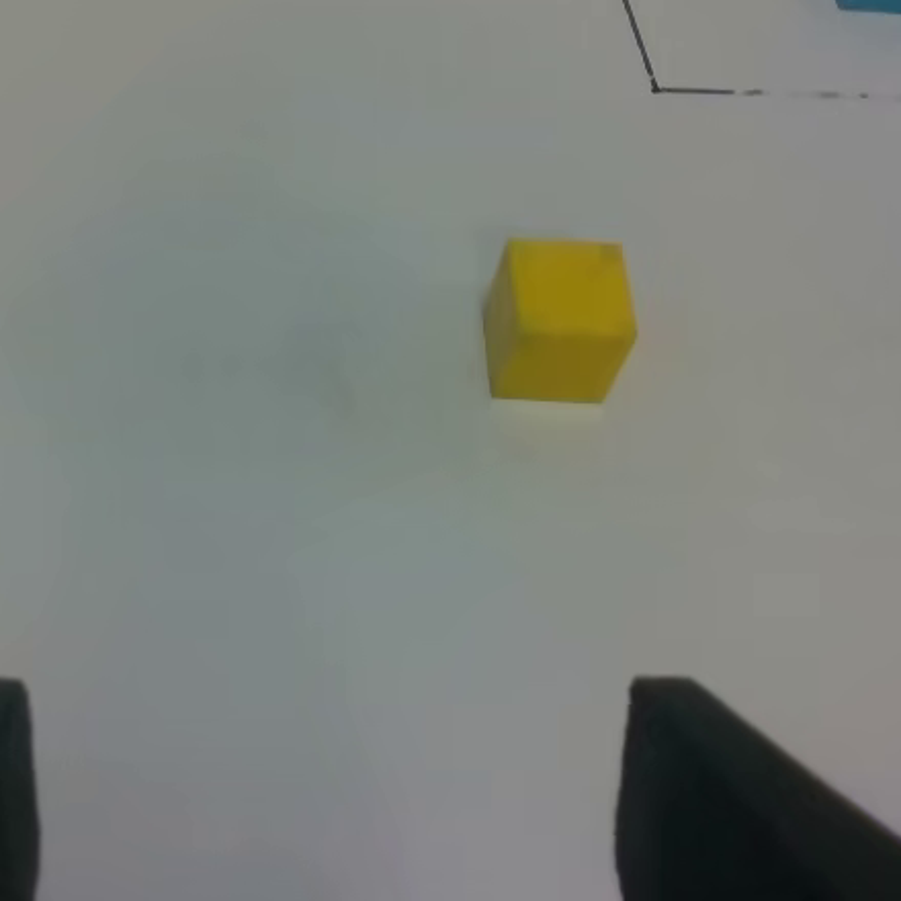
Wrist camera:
> Give the horizontal offset in the image from the fingertips to the matte yellow cube.
(A) 79 mm right
(B) 79 mm left
(A)
> Distance the end effector must still advance to draw level with the matte yellow cube?
(A) 142 mm
(B) 75 mm
(C) 270 mm
(D) 39 mm
(C)
